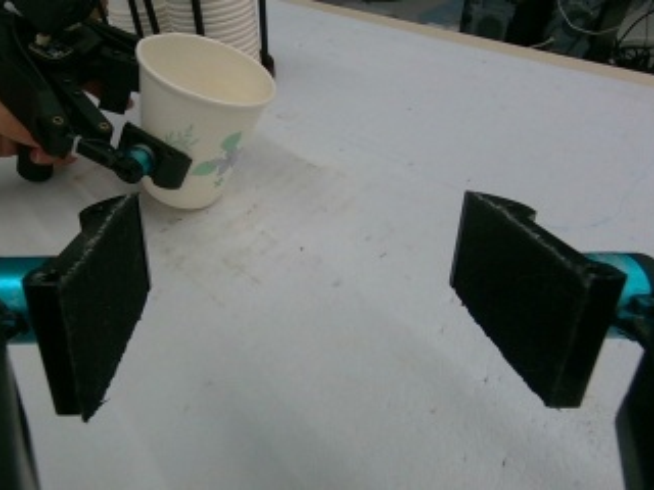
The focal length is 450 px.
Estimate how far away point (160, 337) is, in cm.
21.4
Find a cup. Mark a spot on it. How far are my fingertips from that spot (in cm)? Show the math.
Where the fingertips would meet: pixel (300, 270), depth ≈ 11.2 cm
Cup: pixel (203, 113), depth ≈ 22.4 cm
Forward = object depth - fingertip depth = 22.4 - 11.2 = 11.2 cm
Right of the fingertips ≈ -4.0 cm
Down from the fingertips ≈ -7.3 cm
Distance = √(forward² + right² + down²) = √(11.2² + (-4.0)² + (-7.3)²) = 14.0 cm
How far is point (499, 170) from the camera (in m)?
0.281
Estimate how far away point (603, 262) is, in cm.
8.4
